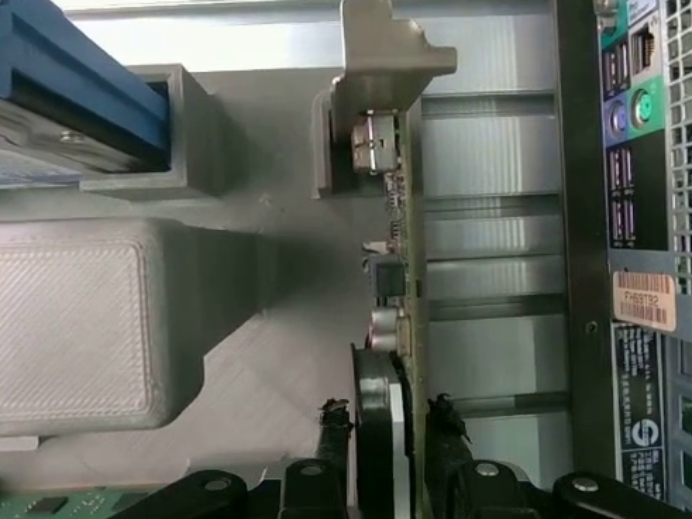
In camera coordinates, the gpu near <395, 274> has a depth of 14 cm.
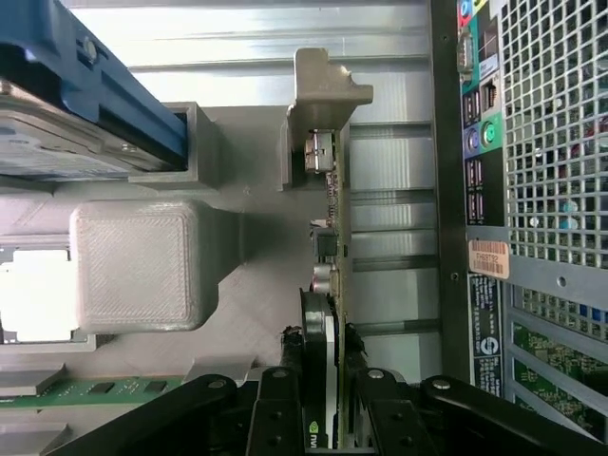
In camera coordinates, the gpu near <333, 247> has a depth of 14 cm.
